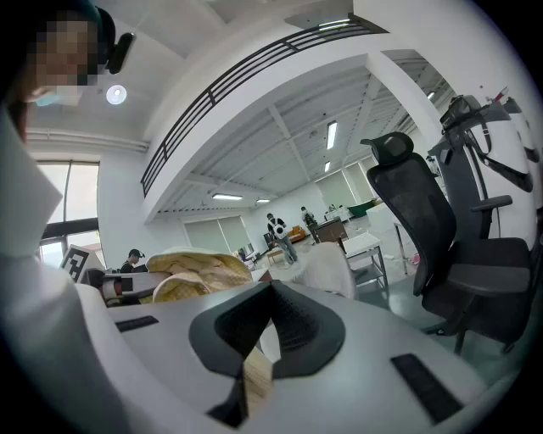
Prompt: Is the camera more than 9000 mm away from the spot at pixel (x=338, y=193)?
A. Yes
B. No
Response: B. No

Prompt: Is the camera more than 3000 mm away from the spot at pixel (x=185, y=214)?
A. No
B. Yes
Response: B. Yes

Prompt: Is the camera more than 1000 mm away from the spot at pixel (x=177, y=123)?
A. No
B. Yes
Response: B. Yes

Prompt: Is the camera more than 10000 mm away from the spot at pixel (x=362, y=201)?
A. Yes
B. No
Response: B. No

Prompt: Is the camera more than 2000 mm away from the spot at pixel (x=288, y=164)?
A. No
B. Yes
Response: B. Yes

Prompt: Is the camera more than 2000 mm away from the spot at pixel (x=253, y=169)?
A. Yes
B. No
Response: A. Yes

